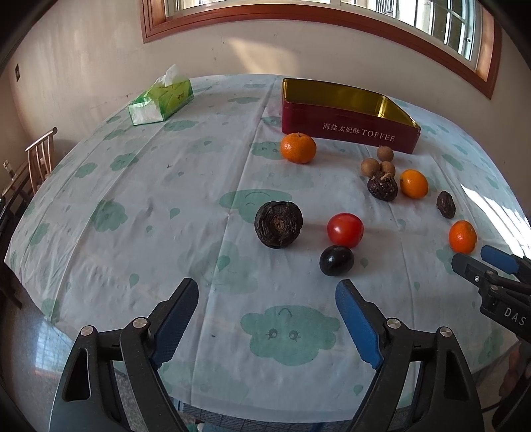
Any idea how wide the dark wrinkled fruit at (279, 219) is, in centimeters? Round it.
About 4 cm
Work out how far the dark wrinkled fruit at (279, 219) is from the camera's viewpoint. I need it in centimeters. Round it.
About 16 cm
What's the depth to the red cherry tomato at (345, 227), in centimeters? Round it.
About 15 cm
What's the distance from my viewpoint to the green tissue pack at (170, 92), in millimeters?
About 320 mm
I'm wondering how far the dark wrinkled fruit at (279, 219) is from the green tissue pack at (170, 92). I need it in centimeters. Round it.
About 38 cm
